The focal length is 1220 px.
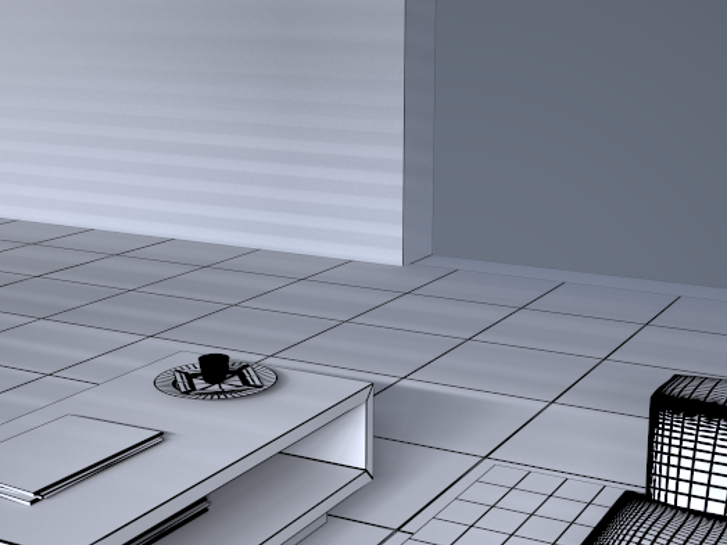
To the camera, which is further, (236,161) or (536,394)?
(236,161)

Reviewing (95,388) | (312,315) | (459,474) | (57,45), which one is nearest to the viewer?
(95,388)

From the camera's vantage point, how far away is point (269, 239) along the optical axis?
699 centimetres

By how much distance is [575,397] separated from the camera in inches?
176

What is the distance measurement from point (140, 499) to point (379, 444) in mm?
1482

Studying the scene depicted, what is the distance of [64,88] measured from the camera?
7.50 m

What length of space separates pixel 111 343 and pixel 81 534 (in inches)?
108

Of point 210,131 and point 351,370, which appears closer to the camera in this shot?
point 351,370

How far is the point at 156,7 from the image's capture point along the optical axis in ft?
23.2

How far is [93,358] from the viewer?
4.96 meters

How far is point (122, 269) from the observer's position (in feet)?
21.4

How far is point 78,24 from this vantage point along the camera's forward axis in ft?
24.1

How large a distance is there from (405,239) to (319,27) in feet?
4.05

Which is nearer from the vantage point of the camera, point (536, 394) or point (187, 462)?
point (187, 462)

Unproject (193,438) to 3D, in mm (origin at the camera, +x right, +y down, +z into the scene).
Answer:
(-404, 396, 2978)

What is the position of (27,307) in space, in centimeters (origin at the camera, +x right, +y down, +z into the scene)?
(-154, 16, 575)

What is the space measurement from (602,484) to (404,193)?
307cm

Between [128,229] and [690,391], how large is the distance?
519 centimetres

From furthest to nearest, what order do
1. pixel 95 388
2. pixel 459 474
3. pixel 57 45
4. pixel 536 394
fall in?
1. pixel 57 45
2. pixel 536 394
3. pixel 459 474
4. pixel 95 388

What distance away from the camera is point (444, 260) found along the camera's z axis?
22.2 ft

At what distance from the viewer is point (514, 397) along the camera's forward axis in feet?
14.7

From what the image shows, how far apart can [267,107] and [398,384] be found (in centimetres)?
267

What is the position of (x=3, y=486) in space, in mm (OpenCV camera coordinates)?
(-756, 448, 2655)
